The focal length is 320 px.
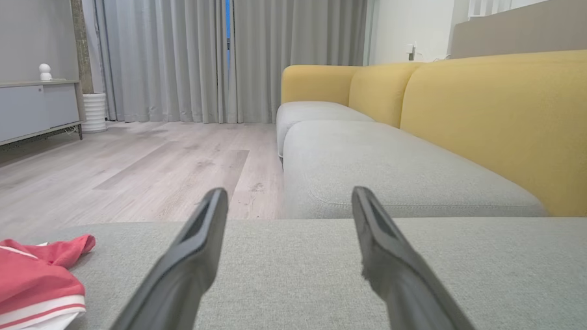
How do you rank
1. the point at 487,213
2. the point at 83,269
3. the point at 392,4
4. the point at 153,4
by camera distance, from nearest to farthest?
the point at 83,269 → the point at 487,213 → the point at 392,4 → the point at 153,4

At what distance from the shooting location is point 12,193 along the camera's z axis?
147.8 centimetres

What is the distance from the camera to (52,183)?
1632 millimetres

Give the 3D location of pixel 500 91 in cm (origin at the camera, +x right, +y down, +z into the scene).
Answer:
(61.2, -21.6, 94.3)

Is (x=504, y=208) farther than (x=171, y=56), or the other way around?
(x=171, y=56)

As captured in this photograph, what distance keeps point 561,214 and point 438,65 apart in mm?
893

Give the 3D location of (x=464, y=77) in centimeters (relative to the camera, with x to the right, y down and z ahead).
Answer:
(61.8, -31.6, 115.9)

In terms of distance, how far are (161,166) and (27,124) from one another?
943 mm

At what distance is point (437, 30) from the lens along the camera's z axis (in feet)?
6.325

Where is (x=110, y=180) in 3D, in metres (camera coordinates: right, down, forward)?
(-0.997, 0.087, 1.699)

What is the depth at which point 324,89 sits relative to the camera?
110.85 inches

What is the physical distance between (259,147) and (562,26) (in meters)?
1.892

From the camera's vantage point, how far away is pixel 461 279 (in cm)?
33.3

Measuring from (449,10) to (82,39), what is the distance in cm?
293.1

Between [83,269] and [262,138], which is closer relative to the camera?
[83,269]

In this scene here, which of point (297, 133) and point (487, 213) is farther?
point (297, 133)

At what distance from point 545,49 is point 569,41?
10.2 centimetres

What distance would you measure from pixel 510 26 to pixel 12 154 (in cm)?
304.6

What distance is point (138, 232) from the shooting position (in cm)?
44.1

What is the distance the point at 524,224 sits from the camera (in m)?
0.500

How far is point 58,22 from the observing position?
2774 millimetres

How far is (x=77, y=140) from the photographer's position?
2.605 metres

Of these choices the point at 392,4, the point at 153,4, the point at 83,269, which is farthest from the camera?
the point at 153,4
